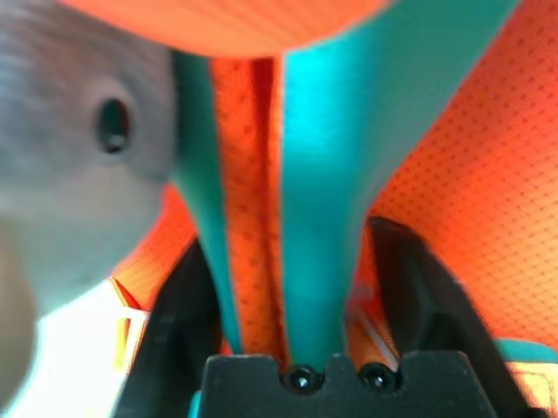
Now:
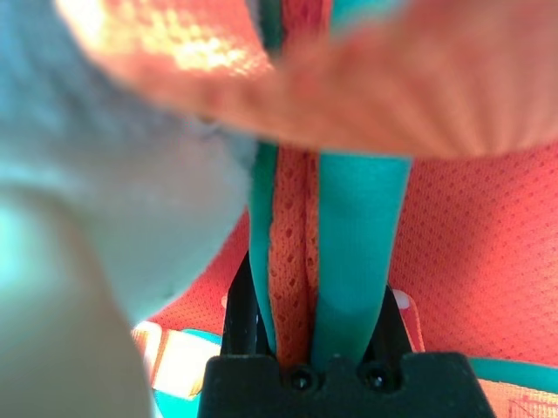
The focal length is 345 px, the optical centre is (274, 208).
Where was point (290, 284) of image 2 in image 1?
moved
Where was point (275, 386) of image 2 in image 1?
on the gripper
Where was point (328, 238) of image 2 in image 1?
moved
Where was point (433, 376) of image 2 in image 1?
on the gripper
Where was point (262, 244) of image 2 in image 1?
moved
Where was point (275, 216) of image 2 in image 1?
moved
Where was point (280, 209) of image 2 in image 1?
moved
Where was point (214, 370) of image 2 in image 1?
on the gripper
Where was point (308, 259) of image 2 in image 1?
moved
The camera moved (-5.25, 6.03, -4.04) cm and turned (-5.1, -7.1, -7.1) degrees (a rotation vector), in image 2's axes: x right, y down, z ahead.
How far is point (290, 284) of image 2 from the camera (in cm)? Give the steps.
Same point in image 1: it moved, so can't triangulate
Depth by eye: about 7.3 cm
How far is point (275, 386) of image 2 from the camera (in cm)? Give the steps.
Same point in image 1: it moves with the camera, so can't triangulate
Depth by eye: about 6.2 cm
